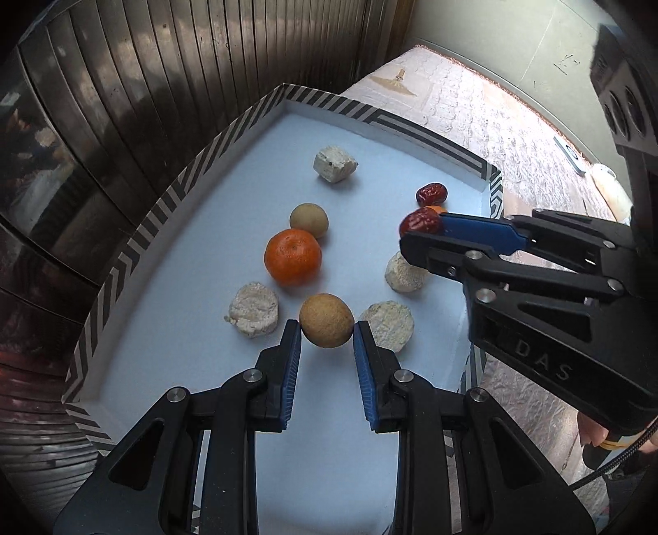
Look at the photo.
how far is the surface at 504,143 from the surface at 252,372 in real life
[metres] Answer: 0.397
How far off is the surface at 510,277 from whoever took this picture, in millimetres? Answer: 72
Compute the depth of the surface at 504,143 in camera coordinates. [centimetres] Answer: 26.2
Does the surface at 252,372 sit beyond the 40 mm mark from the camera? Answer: Yep
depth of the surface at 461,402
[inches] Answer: 2.6
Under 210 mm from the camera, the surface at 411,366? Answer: Yep
